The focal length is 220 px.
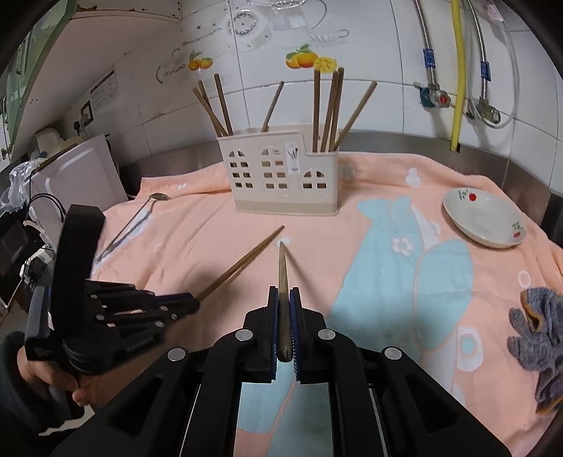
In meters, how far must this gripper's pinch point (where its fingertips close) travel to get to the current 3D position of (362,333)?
0.110

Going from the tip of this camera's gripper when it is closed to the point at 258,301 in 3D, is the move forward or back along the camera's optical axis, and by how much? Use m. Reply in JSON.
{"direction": "forward", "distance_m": 0.103}

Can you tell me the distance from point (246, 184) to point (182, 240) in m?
0.148

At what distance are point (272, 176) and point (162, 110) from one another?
0.397m

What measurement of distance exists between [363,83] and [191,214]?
436 mm

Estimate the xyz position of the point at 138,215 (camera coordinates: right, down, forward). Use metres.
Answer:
(-0.340, -0.056, 0.432)

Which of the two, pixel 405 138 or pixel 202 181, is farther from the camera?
pixel 202 181

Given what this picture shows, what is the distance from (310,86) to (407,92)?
0.198m

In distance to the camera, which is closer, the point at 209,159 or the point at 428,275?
the point at 428,275

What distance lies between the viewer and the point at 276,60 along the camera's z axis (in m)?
0.324

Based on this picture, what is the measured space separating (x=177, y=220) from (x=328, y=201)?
28.9 centimetres

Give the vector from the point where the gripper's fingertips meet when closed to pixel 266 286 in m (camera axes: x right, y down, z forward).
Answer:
(-0.018, 0.019, 0.120)

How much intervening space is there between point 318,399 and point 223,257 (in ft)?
0.728

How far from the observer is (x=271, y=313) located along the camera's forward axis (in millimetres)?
95

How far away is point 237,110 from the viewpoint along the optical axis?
0.413 metres

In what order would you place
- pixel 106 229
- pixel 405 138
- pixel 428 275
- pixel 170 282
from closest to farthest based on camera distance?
pixel 428 275, pixel 170 282, pixel 405 138, pixel 106 229

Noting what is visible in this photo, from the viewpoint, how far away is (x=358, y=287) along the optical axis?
0.231 meters

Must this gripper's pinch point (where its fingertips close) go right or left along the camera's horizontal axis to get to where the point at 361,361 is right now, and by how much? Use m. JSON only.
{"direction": "right", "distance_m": 0.027}

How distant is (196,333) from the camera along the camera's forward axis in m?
0.205

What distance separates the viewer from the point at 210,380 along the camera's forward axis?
5.4 centimetres

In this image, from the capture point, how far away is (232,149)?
0.325 meters

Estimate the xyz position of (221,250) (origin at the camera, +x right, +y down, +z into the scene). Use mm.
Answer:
(-89, 17, 312)

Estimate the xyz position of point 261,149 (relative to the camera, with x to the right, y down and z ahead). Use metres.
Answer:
(-0.029, -0.136, 0.307)

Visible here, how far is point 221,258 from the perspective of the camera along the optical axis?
0.298 m

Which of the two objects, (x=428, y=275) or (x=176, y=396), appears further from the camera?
(x=428, y=275)

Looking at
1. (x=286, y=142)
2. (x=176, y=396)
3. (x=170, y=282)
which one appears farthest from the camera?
(x=286, y=142)

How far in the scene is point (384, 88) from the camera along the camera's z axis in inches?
12.29
